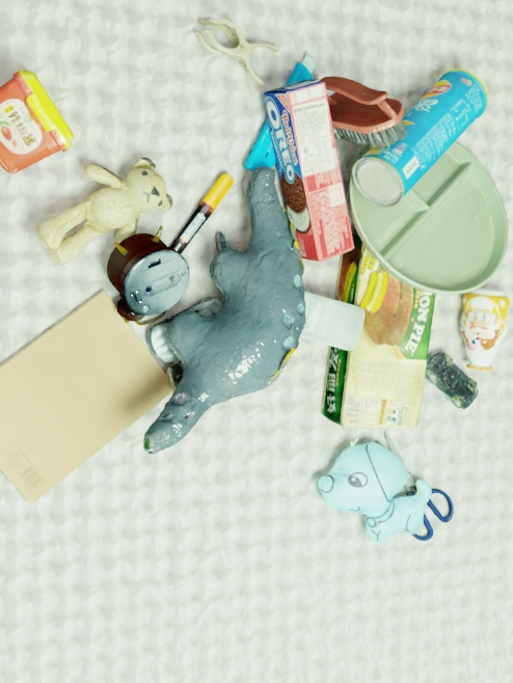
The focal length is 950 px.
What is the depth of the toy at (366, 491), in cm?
123.9
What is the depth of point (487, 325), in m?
1.241
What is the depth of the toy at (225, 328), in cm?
108.2
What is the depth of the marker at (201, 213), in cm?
111.2
